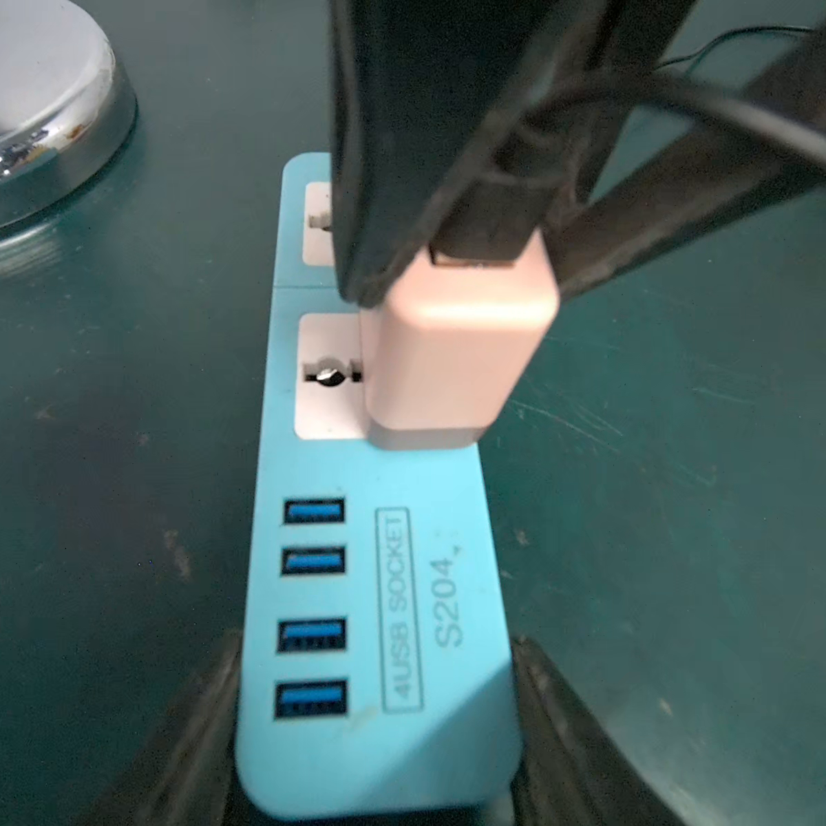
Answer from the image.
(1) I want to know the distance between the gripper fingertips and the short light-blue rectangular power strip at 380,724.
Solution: 2.0cm
